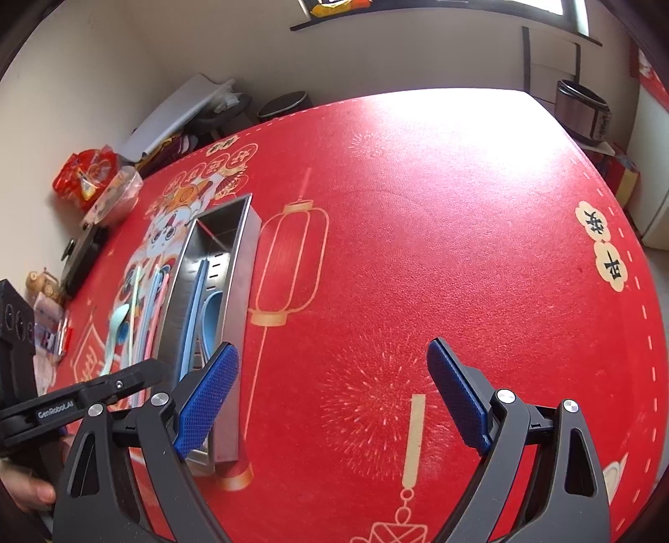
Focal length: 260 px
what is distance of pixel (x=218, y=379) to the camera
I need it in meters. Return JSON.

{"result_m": 0.09}

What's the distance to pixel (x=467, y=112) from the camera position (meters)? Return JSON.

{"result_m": 0.31}

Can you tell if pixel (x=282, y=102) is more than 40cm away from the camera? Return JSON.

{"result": true}

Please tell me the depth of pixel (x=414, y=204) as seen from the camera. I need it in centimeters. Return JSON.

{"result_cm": 25}

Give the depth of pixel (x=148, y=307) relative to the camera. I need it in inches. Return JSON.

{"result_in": 12}

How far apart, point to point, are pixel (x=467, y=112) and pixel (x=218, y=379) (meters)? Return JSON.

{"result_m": 0.46}

